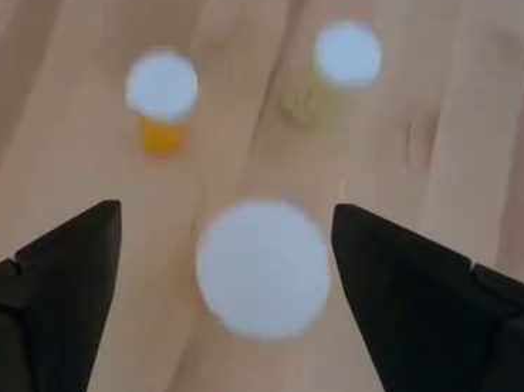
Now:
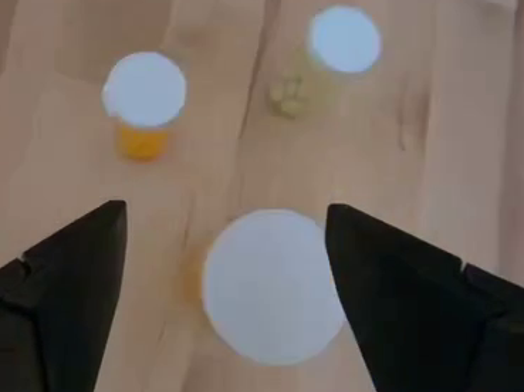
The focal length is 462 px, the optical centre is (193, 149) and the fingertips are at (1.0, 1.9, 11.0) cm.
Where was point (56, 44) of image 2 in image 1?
[91, 43]
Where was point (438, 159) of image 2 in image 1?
[442, 175]
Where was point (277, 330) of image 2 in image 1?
[262, 303]
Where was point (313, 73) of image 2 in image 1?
[321, 85]
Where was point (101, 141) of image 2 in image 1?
[124, 138]
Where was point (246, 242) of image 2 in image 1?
[237, 227]
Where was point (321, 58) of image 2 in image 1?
[326, 72]
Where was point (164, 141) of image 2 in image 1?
[180, 139]
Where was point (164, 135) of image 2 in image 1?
[180, 134]
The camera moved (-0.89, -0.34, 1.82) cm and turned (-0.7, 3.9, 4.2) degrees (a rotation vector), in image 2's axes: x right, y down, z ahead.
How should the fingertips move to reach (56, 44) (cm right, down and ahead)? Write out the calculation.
In image 1: (91, 43)
Lens distortion: small
Without the rotation = (91, 43) rotated by (0.7, -3.9, -4.2) degrees = (49, 44)
Shift in x = 49 − 56 = -7 px, too small to triangulate
Estimated depth ≈ 22.2 cm
Right of the camera = (x − centre x) × depth / focal length = (56 − 193) × 22.2 / 462 = -6.6 cm
Down from the camera = (y − centre y) × depth / focal length = (44 − 149) × 22.2 / 462 = -5.0 cm
Offset = (right, down, depth) − fingertips = (-6.6, -5.0, 22.2) − (1.0, 1.9, 11.0) = (-7.6, -6.9, 11.2) cm
Is that point where the fingertips would close? no
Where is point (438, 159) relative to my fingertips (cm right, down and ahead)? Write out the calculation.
In image 1: (442, 175)
Lens distortion: small
Without the rotation = (442, 175) rotated by (0.7, -3.9, -4.2) degrees = (404, 152)
Shift in x = 404 − 438 = -34 px
Pixels from centre = 404 − 193 = 211 px
Depth = (focal length × move right − pixels from centre × move ahead) / shift = (462 × (-0.89) − 211 × 1.82) / (-34) = (-411.18 − 384.02) / (-34) = -795.2 / (-34) = 23.4 cm
Right of the camera = (x − centre x) × depth / focal length = (438 − 193) × 23.4 / 462 = 12.4 cm
Down from the camera = (y − centre y) × depth / focal length = (159 − 149) × 23.4 / 462 = 0.5 cm
Offset = (right, down, depth) − fingertips = (12.4, 0.5, 23.4) − (1.0, 1.9, 11.0) = (11.4, -1.4, 12.4) cm
Is that point where the fingertips would close? no
